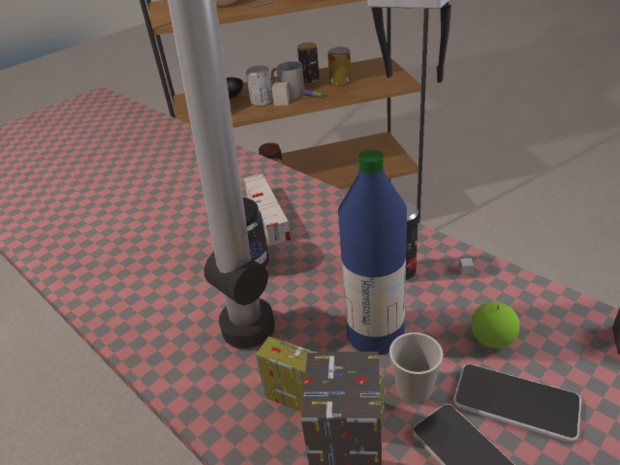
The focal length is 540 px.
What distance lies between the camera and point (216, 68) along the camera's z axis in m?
0.600

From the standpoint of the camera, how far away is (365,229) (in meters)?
0.658

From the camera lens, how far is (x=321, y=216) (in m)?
1.087

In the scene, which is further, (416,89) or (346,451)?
(416,89)

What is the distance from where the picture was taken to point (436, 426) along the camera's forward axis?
688mm

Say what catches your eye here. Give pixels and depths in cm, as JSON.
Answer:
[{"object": "cup", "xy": [416, 359], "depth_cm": 74.7}, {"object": "phone", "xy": [519, 402], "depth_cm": 70.5}, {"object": "box", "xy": [268, 209], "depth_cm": 104.2}, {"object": "bottle", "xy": [373, 257], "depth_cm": 68.3}]

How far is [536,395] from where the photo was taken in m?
0.711

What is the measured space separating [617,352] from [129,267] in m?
0.819

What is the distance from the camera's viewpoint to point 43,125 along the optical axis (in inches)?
61.81

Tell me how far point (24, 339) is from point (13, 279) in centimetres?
38.1

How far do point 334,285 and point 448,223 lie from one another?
1380mm

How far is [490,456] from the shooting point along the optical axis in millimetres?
650

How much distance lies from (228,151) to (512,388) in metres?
0.487

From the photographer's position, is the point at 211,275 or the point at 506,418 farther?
the point at 211,275

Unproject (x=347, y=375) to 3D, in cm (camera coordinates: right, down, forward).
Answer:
(3.6, 13.9, 52.4)

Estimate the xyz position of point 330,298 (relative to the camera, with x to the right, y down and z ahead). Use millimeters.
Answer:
(35, 111, 899)

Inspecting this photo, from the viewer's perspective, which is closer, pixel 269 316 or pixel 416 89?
pixel 269 316

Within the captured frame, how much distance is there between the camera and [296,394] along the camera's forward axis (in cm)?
71.0
